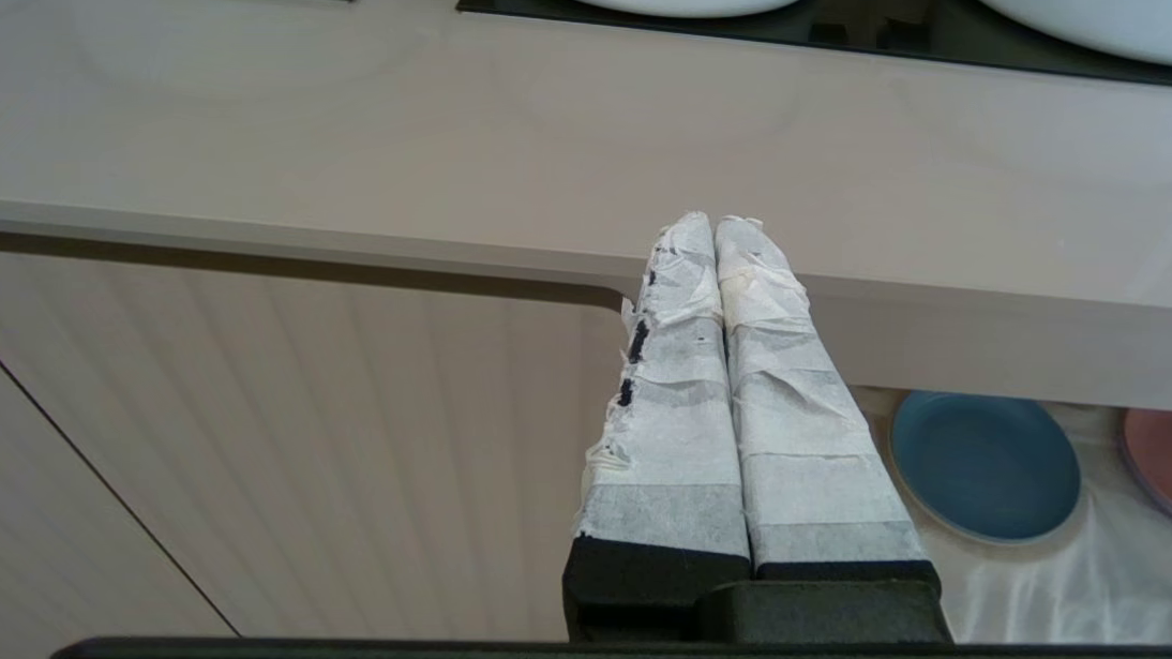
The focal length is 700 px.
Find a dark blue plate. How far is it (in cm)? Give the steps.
Position in the image: (983, 457)
Edge pixels: (896, 462), (1079, 476)
Size in pixels = sqrt((1079 - 896)^2 + (476 - 462)^2) = 184 px
Real size ≈ 18.9 cm
Depth = focal length * real size / size in pixels = 700 * 18.9 / 184 = 71.9 cm
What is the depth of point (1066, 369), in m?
0.421
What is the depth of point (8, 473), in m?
0.518
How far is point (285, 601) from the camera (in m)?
0.663
